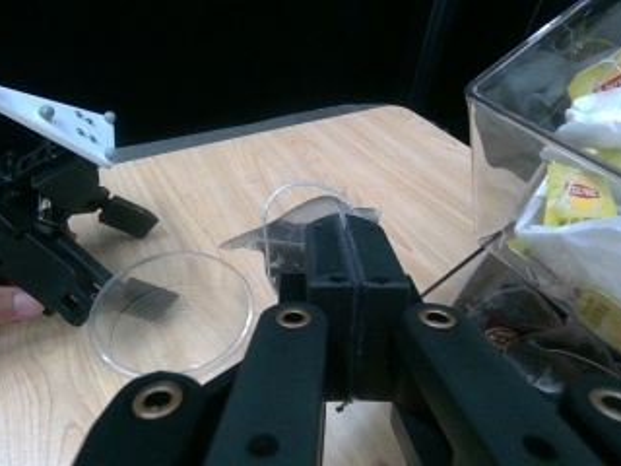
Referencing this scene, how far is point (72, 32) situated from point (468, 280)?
85.9cm

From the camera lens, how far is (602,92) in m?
0.145

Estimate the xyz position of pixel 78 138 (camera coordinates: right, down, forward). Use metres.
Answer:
(-0.119, -0.048, 0.212)

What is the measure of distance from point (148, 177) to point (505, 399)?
0.409 meters

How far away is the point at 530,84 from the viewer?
0.145m

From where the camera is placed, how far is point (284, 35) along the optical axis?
42.56 inches

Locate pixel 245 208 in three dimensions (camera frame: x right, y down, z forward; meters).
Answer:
(-0.060, -0.022, 0.390)

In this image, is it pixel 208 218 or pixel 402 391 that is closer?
pixel 402 391

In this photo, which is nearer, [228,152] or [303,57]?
[228,152]

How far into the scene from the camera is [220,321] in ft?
0.960

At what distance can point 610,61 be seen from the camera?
0.142 m

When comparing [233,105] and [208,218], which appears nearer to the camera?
[208,218]

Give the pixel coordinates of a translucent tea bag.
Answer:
(286, 233)

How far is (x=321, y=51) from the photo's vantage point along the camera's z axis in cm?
118.2

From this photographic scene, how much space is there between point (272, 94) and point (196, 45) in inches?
10.43

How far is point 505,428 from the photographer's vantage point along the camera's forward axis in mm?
50

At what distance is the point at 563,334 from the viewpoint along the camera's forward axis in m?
0.198

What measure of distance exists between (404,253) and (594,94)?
8.97 inches
